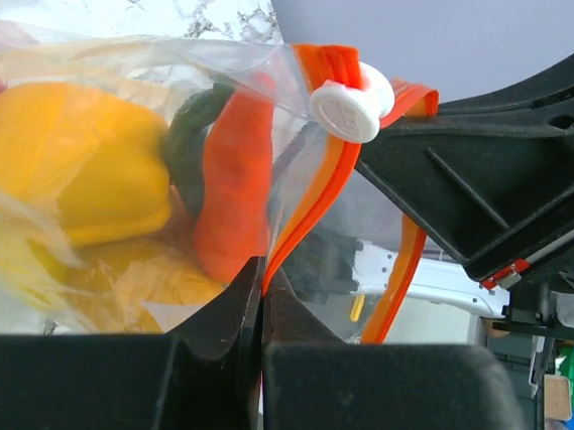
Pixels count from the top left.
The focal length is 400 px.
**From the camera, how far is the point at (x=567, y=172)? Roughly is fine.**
The point at (x=567, y=172) lies at roughly 15 centimetres from the camera.

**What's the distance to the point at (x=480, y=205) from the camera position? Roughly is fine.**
The point at (x=480, y=205) sits 16 centimetres from the camera.

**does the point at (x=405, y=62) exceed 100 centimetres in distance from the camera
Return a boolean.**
False

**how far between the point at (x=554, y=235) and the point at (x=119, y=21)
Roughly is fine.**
The distance of the point at (x=554, y=235) from the point at (x=119, y=21) is about 38 centimetres.

